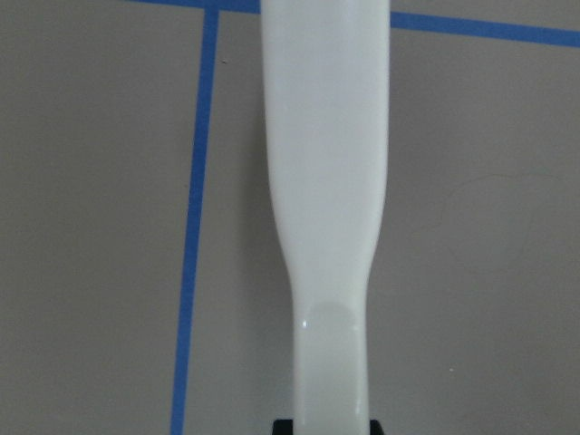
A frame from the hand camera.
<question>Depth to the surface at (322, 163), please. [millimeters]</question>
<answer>120 millimeters.</answer>
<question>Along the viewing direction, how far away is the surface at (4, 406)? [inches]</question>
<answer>13.0 inches.</answer>
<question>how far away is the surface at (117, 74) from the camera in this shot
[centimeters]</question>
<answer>28.9 centimeters.</answer>
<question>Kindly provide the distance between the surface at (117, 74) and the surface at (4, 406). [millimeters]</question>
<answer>274 millimeters.</answer>
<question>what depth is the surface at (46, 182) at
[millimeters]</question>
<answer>303 millimeters.</answer>
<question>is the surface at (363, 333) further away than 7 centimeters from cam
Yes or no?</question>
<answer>Yes.</answer>
